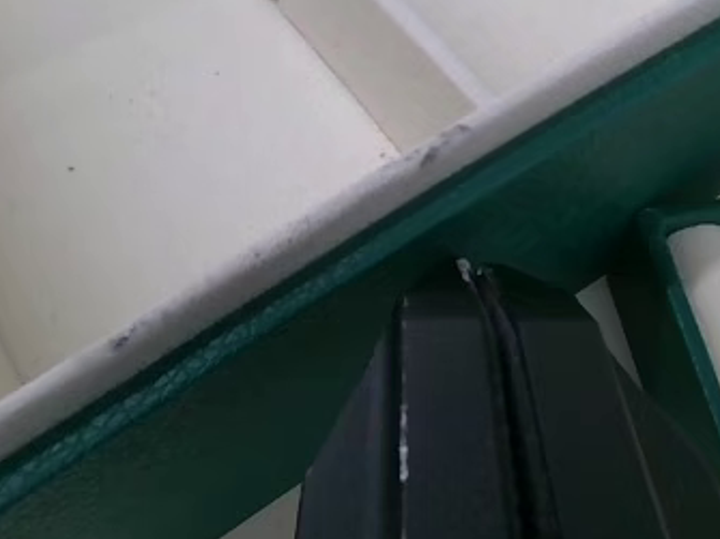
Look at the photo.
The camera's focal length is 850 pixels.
<question>camera to the spot at (613, 241) distance pls
1) 8.3 in
2) 5.4 in
3) 12.5 in</question>
<answer>2</answer>
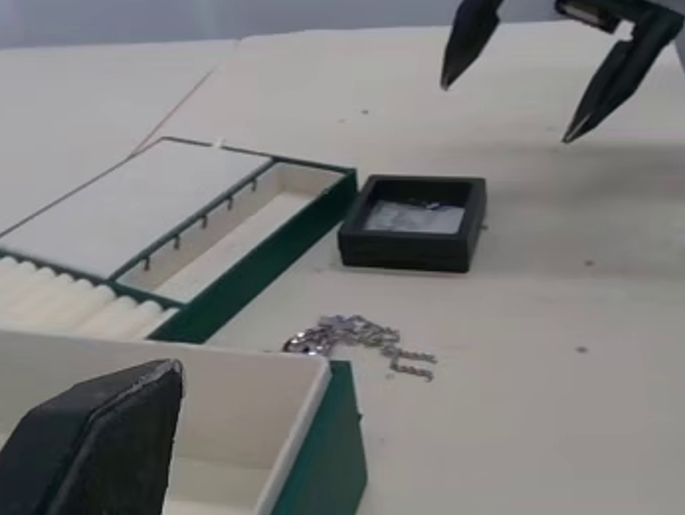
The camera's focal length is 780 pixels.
<question>camera to the spot at (214, 179) distance pls
1) 18.7 in
2) 34.1 in</question>
<answer>1</answer>
